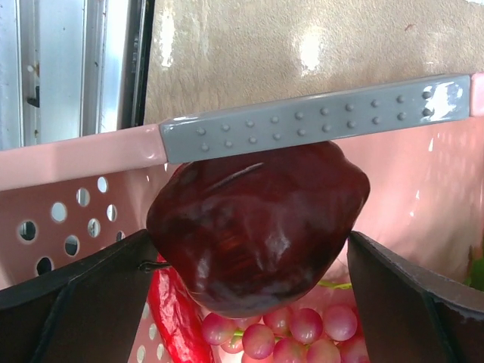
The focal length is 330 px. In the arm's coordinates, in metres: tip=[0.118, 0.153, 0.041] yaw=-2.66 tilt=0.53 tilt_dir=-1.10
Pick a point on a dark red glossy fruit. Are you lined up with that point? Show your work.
Dark red glossy fruit: pixel (252, 215)
Where the gripper would land: (251, 236)
Gap right in the picture ≈ 0.001 m
Gap up in the picture ≈ 0.026 m
Picture right, in the arm's axes = (cos(yaw), sin(yaw)) = (cos(-2.66), sin(-2.66)) = (-0.886, -0.463)
Picture up, in the arm's axes = (-sin(yaw), cos(yaw)) = (0.463, -0.886)
Move = gap right · picture right + gap up · picture up = 0.001 · (-0.886, -0.463) + 0.026 · (0.463, -0.886) = (0.011, -0.023) m
New position = tip + move = (0.118, 0.153) + (0.011, -0.023) = (0.129, 0.130) m
Distance to move = √(0.011² + (-0.023)²) = 0.025 m
Lined up (within 0.02 m)? 0.025 ≥ 0.02, so no
